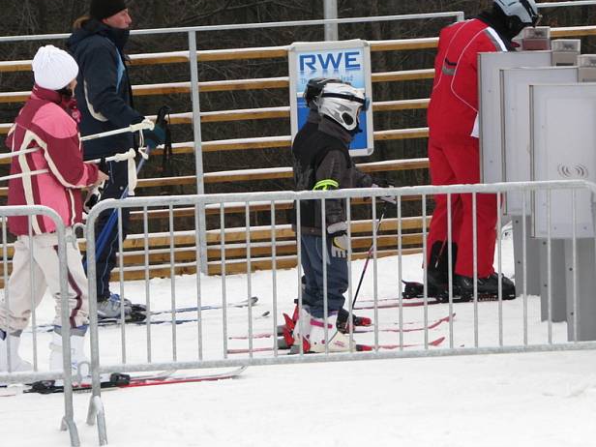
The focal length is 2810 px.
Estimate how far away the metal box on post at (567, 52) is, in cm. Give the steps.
Edges: (551, 52), (580, 52)
Actual span ≈ 17.4 cm
Span in pixels = 580 - 551 = 29 px
Depth = focal length × actual span / span in pixels = 2810 × 17.4 / 29 = 1686.0 cm
